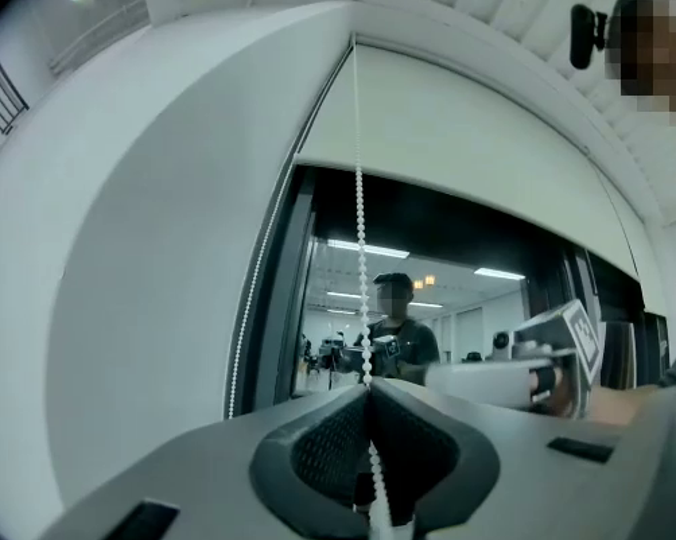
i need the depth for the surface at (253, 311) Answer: 300 mm
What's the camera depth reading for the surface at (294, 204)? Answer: 390 mm
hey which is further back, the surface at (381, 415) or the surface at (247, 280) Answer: the surface at (247, 280)
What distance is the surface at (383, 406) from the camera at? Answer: 82 mm
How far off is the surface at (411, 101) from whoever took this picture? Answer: 467 mm
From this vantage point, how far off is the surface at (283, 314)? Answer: 324 mm
